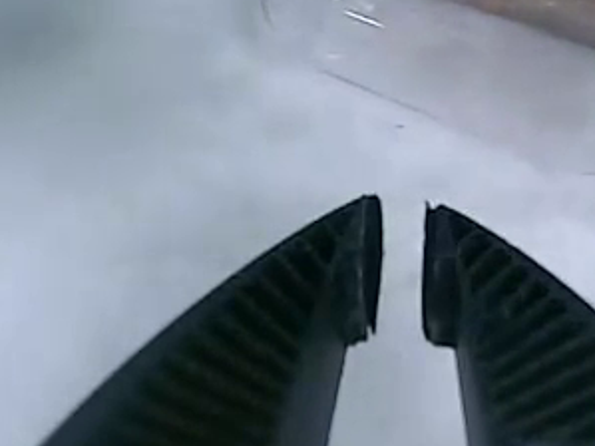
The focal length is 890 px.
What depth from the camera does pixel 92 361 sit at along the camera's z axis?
20.4 cm

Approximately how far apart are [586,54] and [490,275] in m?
0.11

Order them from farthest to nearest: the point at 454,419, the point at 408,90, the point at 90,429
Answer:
the point at 408,90, the point at 454,419, the point at 90,429

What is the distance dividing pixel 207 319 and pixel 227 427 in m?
0.02

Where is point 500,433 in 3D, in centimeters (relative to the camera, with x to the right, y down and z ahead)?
(2.1, 2.2, 9.4)

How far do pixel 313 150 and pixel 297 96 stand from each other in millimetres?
17

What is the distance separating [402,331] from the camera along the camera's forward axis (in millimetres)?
192

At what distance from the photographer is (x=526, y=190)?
20.1 centimetres

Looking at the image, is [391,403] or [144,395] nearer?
[144,395]

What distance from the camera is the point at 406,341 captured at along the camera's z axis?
0.19m

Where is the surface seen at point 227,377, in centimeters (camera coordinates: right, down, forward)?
(-0.7, 1.7, 10.4)

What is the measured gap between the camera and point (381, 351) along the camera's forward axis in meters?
0.19

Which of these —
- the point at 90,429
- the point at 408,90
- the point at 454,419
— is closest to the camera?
the point at 90,429

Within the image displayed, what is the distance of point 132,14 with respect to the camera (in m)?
0.25

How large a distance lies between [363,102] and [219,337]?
12.2 cm

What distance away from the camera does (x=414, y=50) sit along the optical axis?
0.23 metres

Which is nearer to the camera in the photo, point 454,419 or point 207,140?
point 454,419

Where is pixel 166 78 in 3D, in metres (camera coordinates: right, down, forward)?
(-0.033, -0.037, 0.237)

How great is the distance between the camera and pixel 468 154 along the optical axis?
20.8 centimetres

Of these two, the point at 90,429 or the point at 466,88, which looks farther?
the point at 466,88

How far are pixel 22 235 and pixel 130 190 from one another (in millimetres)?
26

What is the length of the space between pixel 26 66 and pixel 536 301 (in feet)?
0.57

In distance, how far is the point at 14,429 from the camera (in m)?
0.20
